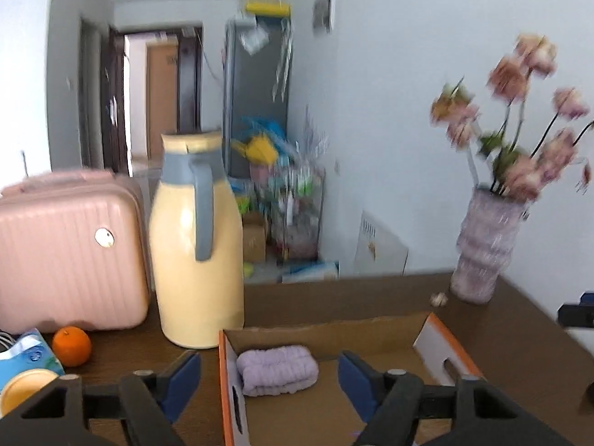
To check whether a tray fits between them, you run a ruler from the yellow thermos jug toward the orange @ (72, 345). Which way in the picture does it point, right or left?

left

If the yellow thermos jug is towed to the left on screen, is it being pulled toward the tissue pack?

yes

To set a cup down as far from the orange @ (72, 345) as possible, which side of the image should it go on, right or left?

right

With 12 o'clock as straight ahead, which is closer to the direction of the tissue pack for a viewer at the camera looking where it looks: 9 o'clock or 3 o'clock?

9 o'clock

